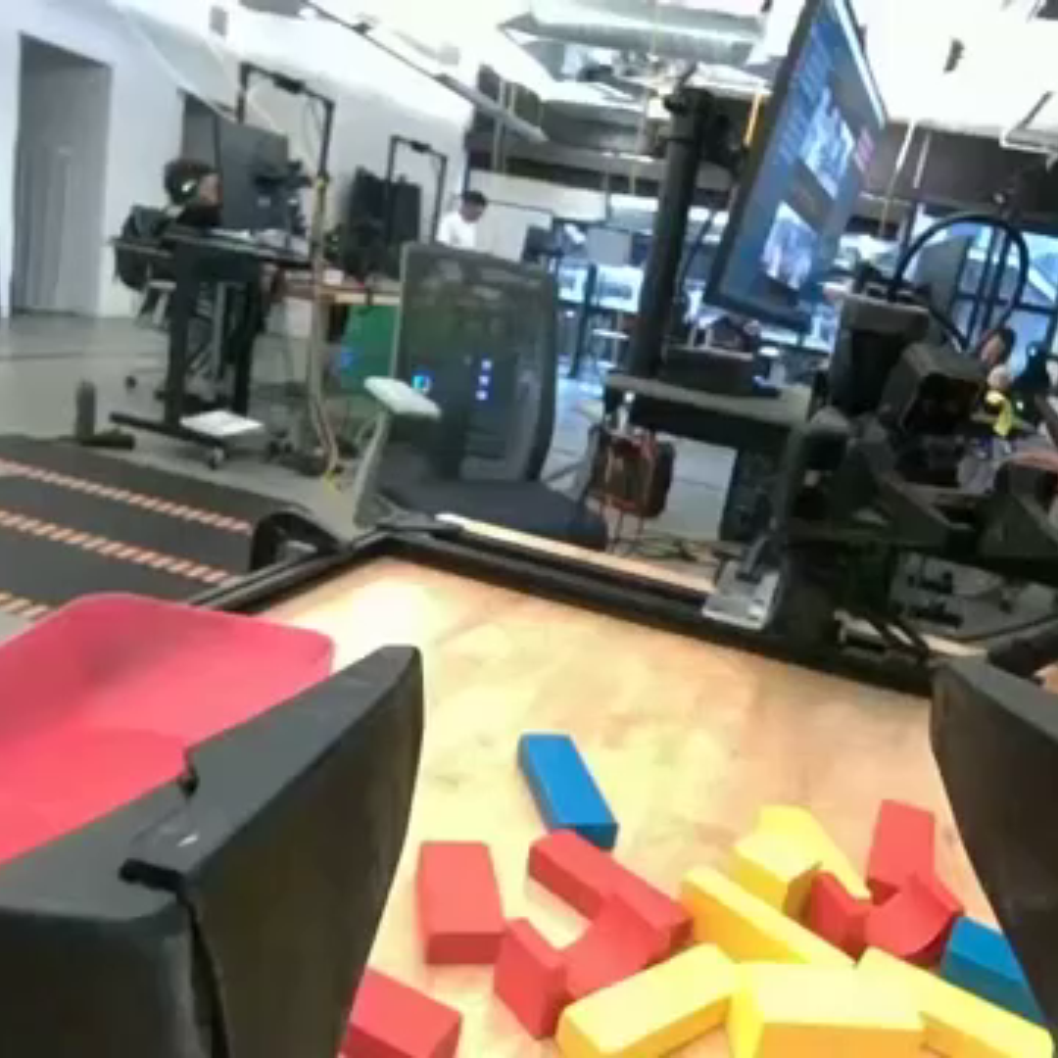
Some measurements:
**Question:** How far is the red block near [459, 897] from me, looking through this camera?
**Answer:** 385 mm

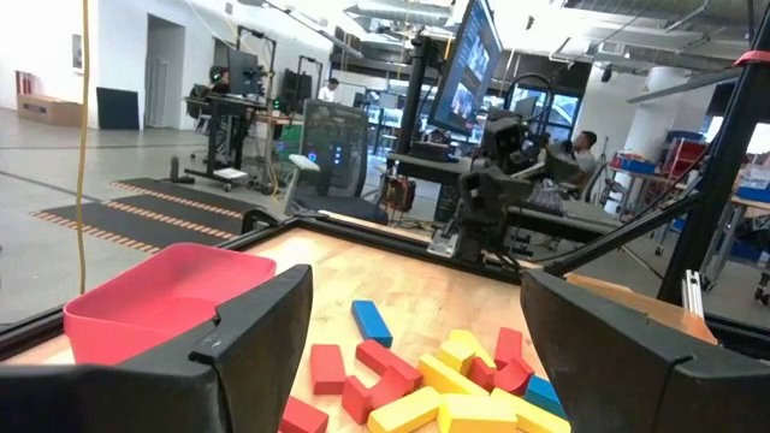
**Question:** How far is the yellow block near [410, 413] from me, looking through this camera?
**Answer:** 342 mm

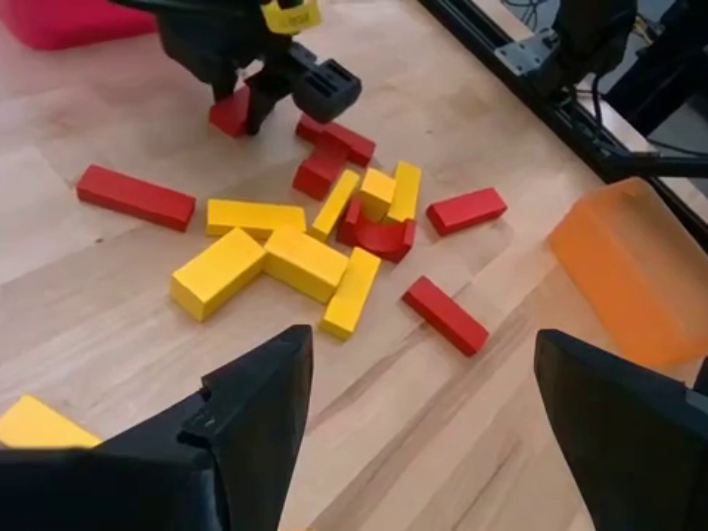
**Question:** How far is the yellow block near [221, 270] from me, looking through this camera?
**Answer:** 323 mm

